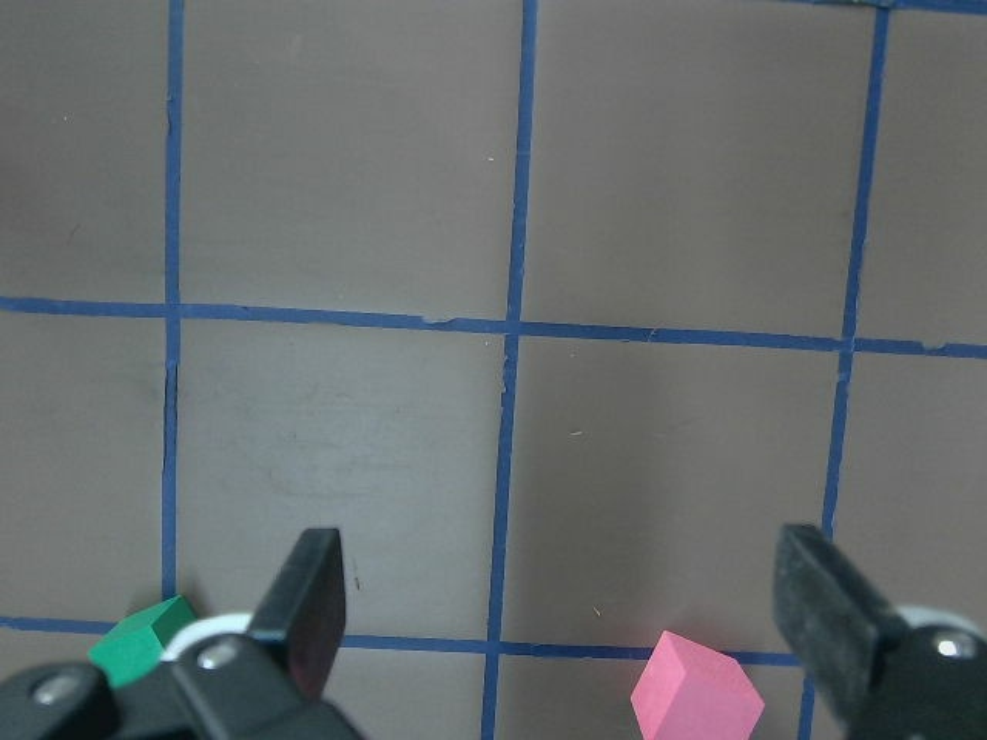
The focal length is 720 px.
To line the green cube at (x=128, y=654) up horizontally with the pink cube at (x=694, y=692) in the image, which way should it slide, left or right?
Right
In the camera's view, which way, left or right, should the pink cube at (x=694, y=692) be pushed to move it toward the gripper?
Left
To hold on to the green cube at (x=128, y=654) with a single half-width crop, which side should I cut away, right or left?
Right
